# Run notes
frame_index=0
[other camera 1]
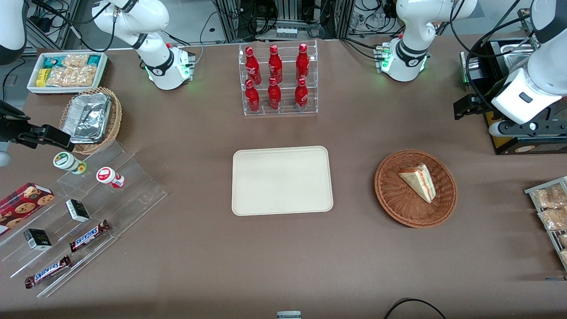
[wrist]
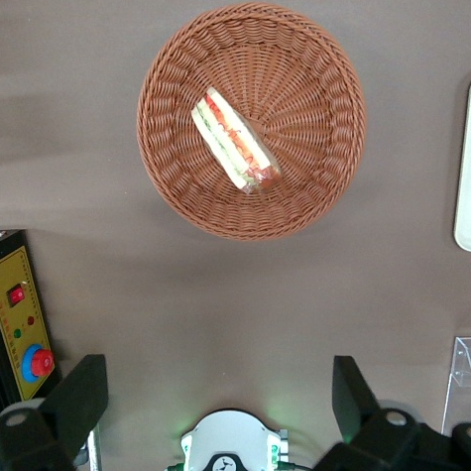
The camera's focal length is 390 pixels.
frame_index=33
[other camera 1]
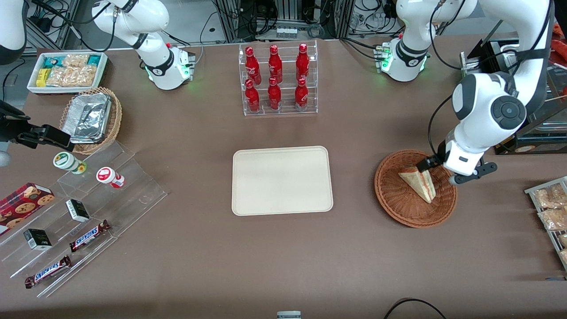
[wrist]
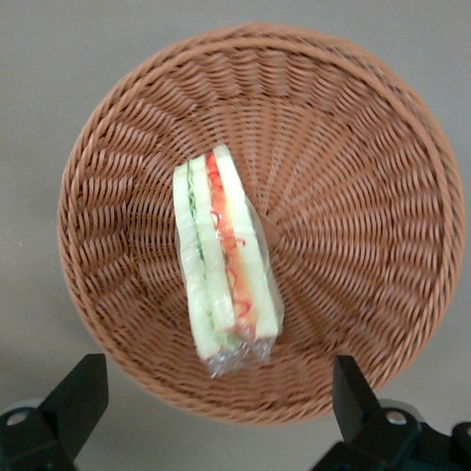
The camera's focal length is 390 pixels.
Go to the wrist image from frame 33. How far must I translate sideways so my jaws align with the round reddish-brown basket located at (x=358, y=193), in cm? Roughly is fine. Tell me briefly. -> Something like 10 centimeters to the right.
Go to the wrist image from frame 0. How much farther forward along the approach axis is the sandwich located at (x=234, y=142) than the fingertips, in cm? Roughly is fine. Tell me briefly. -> 31 centimeters more.
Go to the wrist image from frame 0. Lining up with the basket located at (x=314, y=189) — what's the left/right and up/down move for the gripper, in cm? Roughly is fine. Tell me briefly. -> It needs 10 centimeters to the right and 6 centimeters up.
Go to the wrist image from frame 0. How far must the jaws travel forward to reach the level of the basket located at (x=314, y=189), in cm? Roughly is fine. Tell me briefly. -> Around 39 centimeters to go.
